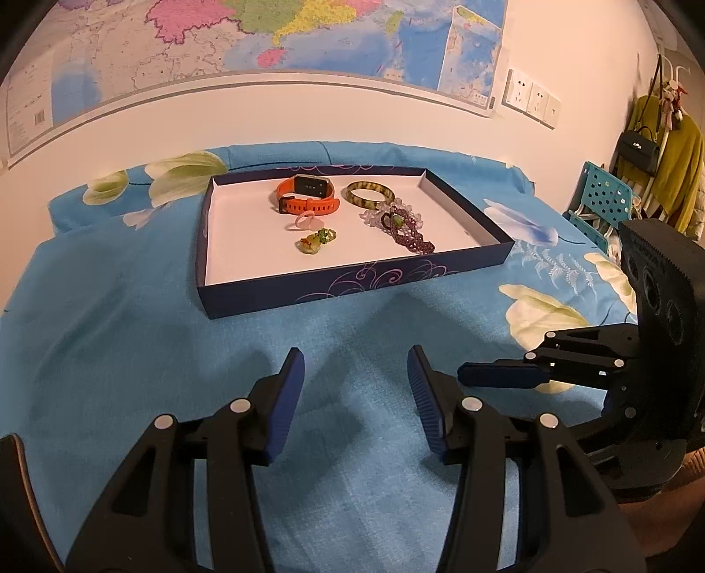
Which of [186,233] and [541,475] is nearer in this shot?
[541,475]

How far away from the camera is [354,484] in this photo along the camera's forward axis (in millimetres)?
110

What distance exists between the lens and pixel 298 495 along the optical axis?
101 mm

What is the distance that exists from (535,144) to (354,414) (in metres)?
0.742

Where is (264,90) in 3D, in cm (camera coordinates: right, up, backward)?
(-12.3, 26.2, -28.5)

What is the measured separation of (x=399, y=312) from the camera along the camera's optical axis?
0.202 metres

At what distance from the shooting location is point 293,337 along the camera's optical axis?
17.2 centimetres

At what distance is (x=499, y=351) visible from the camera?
0.185 meters

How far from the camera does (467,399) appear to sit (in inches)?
3.06

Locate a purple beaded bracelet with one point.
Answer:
(407, 227)

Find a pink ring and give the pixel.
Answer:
[304, 219]

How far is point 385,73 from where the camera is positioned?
32.2cm

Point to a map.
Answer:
(264, 40)

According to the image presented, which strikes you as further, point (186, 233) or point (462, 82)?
point (462, 82)

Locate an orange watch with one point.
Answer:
(306, 193)

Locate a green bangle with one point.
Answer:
(369, 192)

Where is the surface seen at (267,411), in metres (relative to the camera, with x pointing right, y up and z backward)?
(-0.028, -0.040, -0.076)

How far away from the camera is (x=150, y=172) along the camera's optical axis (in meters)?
0.271

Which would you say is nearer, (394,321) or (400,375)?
(400,375)

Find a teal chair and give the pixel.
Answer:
[603, 193]

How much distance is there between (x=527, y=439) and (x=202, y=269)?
0.655ft

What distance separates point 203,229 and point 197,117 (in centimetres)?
21.3

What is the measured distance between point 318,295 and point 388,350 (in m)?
0.063
